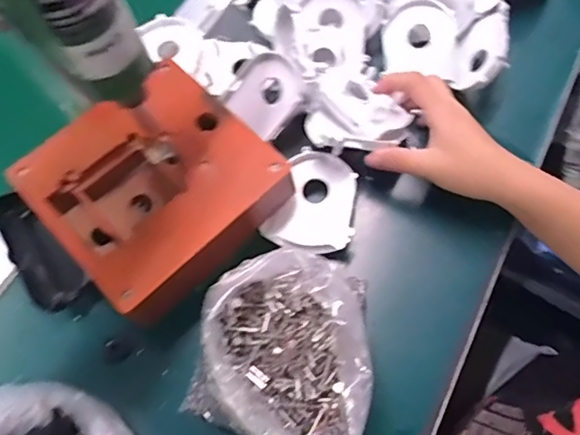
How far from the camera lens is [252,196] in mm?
389

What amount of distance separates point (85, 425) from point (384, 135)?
29.3cm

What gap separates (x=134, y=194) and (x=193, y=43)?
0.168 meters

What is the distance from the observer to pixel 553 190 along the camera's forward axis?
1.242 feet

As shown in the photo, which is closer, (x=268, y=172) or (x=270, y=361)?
(x=270, y=361)

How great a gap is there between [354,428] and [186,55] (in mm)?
366

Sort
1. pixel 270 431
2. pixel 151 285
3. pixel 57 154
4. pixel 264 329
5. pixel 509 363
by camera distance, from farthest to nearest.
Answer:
pixel 509 363 → pixel 57 154 → pixel 151 285 → pixel 264 329 → pixel 270 431

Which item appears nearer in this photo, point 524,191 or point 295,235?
point 524,191

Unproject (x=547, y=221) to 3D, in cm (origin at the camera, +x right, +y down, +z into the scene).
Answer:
(20.0, 0.3, 38.1)

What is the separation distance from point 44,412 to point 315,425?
0.193 metres

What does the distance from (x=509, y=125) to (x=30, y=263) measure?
1.376ft

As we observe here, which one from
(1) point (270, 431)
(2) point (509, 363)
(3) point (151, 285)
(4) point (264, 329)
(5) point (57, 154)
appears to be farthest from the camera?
(2) point (509, 363)

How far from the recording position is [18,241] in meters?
0.435

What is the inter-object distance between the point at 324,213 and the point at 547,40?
297 millimetres

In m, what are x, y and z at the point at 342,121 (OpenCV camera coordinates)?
(0.045, -0.079, 0.422)

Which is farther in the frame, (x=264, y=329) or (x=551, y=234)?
(x=551, y=234)

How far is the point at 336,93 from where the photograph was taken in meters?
0.425

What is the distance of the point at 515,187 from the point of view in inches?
14.99

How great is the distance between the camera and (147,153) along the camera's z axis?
41.6cm

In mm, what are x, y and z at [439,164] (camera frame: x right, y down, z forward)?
(118, -42, 394)

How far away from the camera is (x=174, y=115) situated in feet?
1.357

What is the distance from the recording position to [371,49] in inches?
18.63

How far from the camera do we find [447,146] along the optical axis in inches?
15.37
